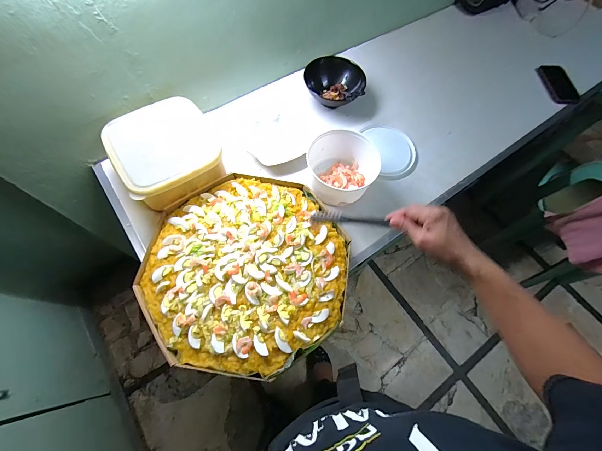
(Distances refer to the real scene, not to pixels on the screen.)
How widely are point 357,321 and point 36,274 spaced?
123.2 centimetres

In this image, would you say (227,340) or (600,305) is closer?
(227,340)

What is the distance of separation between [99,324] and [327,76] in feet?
4.30

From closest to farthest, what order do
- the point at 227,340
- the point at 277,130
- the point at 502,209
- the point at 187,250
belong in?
the point at 227,340 → the point at 187,250 → the point at 277,130 → the point at 502,209

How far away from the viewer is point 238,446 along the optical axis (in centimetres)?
103.3

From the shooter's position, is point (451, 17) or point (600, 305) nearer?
point (451, 17)

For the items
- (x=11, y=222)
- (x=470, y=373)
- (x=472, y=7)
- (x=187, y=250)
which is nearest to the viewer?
(x=187, y=250)

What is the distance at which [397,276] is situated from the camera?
4.376 ft

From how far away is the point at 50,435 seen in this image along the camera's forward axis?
70.7 centimetres

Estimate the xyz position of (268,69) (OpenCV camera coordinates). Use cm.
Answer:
(-9.1, -44.2, 79.7)

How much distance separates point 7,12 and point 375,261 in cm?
132.7

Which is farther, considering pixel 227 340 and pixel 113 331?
pixel 113 331

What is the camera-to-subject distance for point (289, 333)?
1.702ft

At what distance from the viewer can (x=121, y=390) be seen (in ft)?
3.52

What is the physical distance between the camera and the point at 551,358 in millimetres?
316

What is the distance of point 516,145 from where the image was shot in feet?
2.57

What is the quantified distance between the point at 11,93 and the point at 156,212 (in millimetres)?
306

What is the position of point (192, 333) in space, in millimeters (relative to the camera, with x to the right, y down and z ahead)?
(-196, 195, 509)

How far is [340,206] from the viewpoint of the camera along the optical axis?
0.67m

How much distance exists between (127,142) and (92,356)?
0.84 m

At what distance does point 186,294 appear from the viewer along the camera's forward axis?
0.54 meters

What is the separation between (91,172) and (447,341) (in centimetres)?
142.3

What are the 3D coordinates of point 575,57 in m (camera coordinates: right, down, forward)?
(1.031, -0.632, 1.059)
